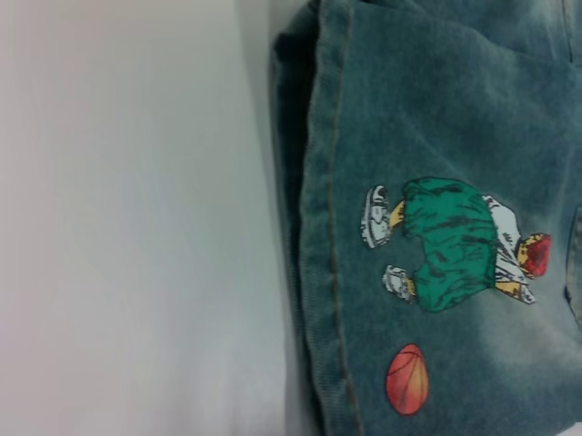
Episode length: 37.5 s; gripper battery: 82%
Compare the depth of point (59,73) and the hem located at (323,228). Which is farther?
the hem located at (323,228)
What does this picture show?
It shows blue denim on a pale surface, printed with a cartoon figure in green shorts and white shoes beside an orange basketball.
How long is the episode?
37.5 s
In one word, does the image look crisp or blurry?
Blurry
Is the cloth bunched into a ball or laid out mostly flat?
The cloth is laid out mostly flat.
